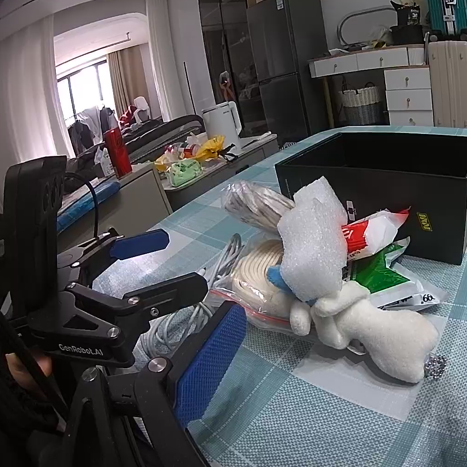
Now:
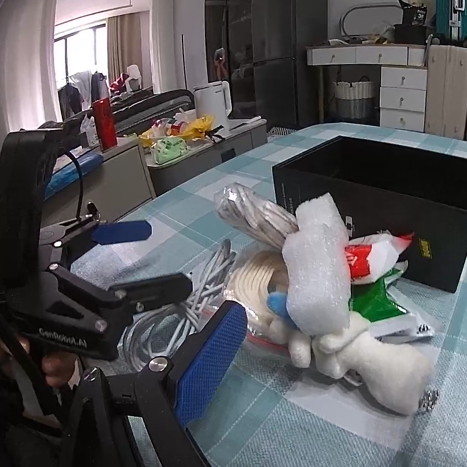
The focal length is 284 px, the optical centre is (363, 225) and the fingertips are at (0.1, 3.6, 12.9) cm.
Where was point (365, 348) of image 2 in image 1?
[364, 315]
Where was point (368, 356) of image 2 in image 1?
[368, 323]
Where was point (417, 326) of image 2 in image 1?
[420, 294]
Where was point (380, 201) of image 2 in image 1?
[377, 183]
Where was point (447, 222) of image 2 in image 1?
[440, 192]
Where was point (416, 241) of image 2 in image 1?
[413, 214]
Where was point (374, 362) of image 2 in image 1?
[374, 329]
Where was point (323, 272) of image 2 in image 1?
[313, 239]
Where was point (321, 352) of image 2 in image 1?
[318, 318]
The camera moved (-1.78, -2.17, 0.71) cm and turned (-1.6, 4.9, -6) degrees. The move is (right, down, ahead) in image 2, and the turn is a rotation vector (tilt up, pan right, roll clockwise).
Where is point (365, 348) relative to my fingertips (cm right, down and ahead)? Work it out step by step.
Same point in image 1: (364, 315)
Lens distortion: too large to triangulate
Depth: about 13.5 cm
Right of the camera: about 0.1 cm
Down from the camera: about 6.2 cm
Offset = (right, down, depth) - fingertips = (0.1, 6.2, 13.5) - (0.1, 3.6, 12.9) = (0.0, 2.6, 0.6) cm
Is that point where the fingertips would close? no
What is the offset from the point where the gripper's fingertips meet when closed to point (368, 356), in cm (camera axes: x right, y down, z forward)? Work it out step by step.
Same point in image 1: (368, 323)
Lens distortion: too large to triangulate
Depth: about 13.4 cm
Right of the camera: about 0.3 cm
Down from the camera: about 6.7 cm
Offset = (right, down, depth) - fingertips = (0.3, 6.7, 13.4) - (0.1, 3.6, 12.9) = (0.2, 3.1, 0.5) cm
Is that point where the fingertips would close? no
